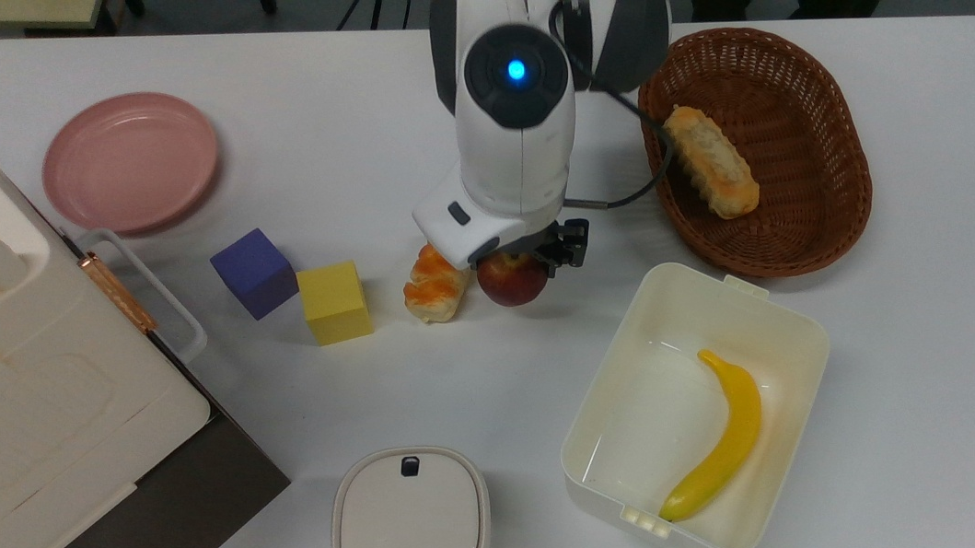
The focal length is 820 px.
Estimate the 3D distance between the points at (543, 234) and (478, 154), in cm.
16.6
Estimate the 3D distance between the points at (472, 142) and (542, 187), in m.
0.074
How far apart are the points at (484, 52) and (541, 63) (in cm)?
3.7
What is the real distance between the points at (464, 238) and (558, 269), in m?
0.211
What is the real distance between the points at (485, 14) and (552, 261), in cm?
29.8
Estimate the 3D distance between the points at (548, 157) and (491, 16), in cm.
10.1
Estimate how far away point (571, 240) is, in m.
0.780
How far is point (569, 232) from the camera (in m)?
0.771
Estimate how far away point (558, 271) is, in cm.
85.4
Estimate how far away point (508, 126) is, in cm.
53.3
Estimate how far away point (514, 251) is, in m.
0.733
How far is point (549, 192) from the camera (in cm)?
63.2
